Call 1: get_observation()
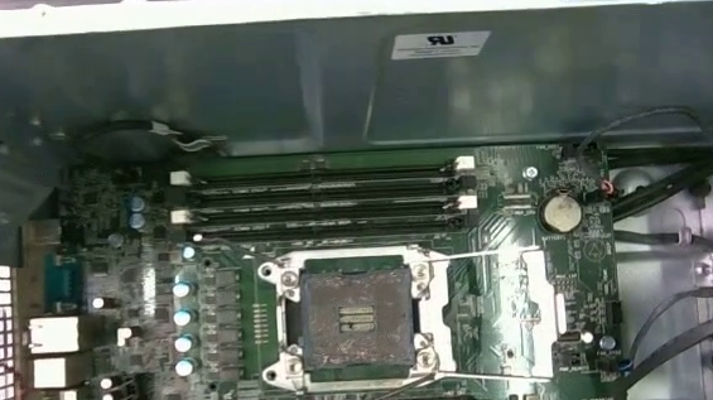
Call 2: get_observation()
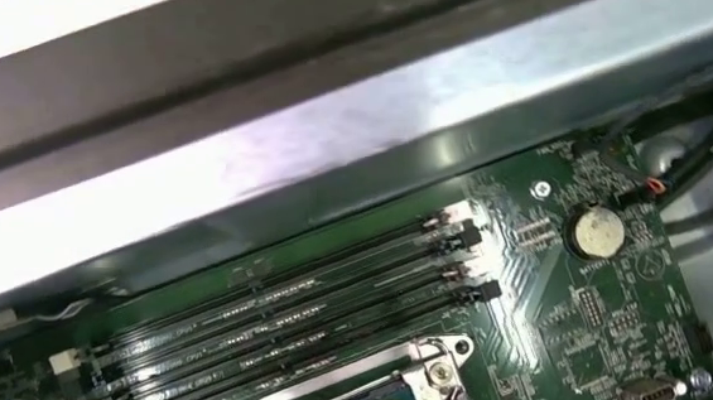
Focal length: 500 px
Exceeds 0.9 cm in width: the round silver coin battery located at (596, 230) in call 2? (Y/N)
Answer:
Y
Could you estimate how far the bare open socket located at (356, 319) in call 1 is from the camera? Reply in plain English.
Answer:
The camera depth at the bare open socket located at (356, 319) in call 1 is 26.7 cm.
